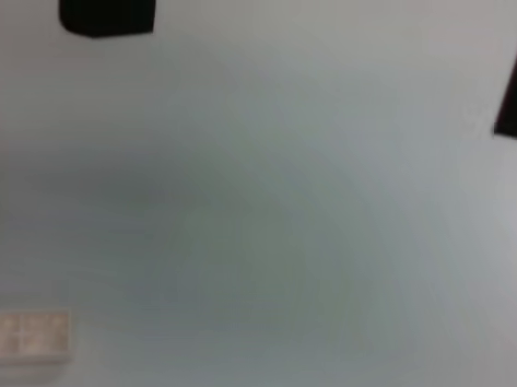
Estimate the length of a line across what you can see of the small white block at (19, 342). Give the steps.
Real size ≈ 1.7 cm
Edge pixels: (19, 312), (20, 363)
Apparent size = sqrt((20 - 19)^2 + (363 - 312)^2) = 51 px
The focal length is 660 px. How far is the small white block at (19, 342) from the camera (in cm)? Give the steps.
Distance from the camera = focal length * real size / apparent size = 660 * 1.7 / 51 = 22.0 cm
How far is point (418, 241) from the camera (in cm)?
24.6
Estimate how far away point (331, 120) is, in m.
0.264
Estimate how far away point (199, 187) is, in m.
0.250
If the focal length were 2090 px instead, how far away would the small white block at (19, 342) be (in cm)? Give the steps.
Distance from the camera = focal length * real size / apparent size = 2090 * 1.7 / 51 = 69.7 cm
